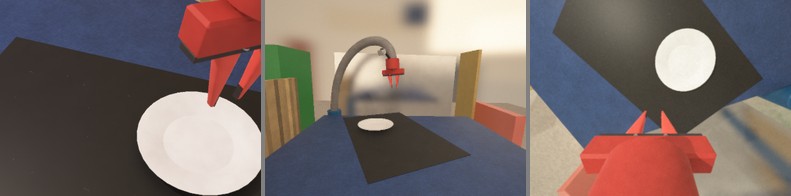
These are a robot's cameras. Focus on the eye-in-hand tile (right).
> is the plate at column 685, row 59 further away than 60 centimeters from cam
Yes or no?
No.
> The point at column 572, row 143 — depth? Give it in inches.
66.0 inches.
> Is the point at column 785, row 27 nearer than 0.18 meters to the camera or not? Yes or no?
No.
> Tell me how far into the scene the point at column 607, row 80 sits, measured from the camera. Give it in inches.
15.6 inches.
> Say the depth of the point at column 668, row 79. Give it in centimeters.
35.9 centimeters.
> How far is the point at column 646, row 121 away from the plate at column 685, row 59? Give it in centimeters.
28.6 centimeters.
